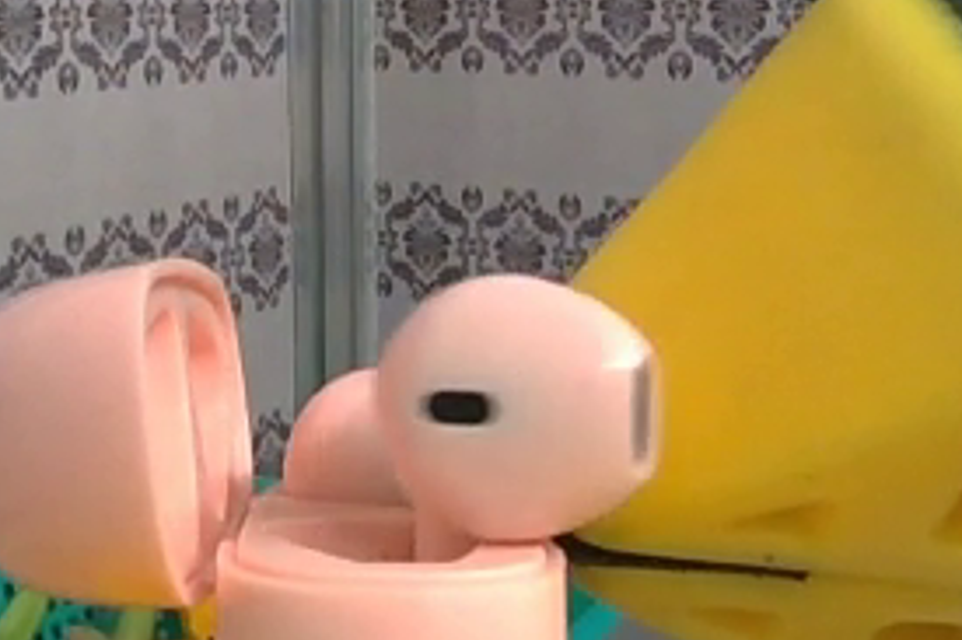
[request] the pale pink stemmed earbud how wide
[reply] Approx. 1.6 centimeters.
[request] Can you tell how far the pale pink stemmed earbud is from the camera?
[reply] Approx. 7.5 centimeters.
